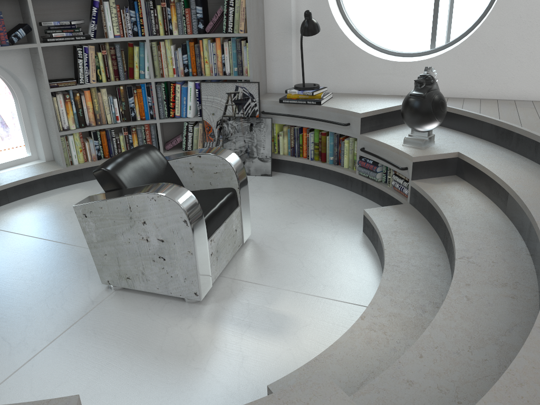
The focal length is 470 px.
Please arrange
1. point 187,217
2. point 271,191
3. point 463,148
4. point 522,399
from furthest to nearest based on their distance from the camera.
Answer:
point 271,191, point 463,148, point 187,217, point 522,399

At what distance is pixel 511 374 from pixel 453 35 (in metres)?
50.2

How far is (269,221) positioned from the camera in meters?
3.54

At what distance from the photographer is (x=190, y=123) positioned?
15.1 feet

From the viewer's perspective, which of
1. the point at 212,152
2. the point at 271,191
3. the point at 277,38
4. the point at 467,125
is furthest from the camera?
the point at 277,38

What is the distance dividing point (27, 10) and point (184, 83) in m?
1.46

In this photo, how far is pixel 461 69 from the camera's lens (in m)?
4.01

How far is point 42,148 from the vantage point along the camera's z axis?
4501 mm

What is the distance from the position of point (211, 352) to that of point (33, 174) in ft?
9.30

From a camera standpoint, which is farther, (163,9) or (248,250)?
(163,9)

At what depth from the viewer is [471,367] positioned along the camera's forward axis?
1622mm

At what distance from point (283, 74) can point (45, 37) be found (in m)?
2.11

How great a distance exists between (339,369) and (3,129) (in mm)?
31576

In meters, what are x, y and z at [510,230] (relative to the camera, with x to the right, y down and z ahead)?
(1.30, 0.23, 2.54)

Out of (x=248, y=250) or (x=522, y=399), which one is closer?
(x=522, y=399)

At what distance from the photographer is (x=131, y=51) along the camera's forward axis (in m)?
4.30

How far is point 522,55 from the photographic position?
12.5 feet

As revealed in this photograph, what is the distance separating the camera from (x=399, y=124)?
3986mm

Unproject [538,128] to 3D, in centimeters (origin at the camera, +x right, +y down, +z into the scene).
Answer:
(178, -39, 310)

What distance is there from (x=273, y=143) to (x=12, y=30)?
2.43 m

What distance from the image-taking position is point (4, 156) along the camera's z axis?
28.6 metres

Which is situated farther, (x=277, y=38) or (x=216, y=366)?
(x=277, y=38)

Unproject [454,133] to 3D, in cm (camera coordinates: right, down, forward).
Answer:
(146, -44, 370)
